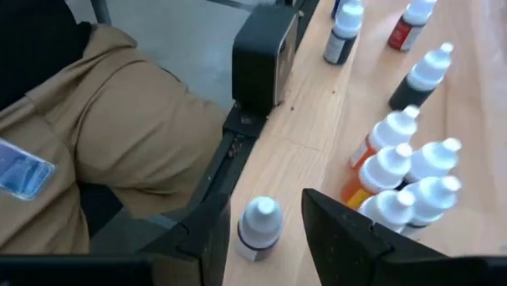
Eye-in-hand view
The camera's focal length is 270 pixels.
**Measured only along the gripper's pointing direction, how far away from the fingertips is the small bottle seen at (424, 78)? A rough figure will do.**
7 centimeters

**Horizontal alignment with the small bottle seen at (424, 78) requires moving which way, left or right?**
right

**What vertical offset, in the gripper frame, lies between the small bottle seen at (424, 78) and the gripper's approach axis? A rough figure will do.**
up by 4 centimeters

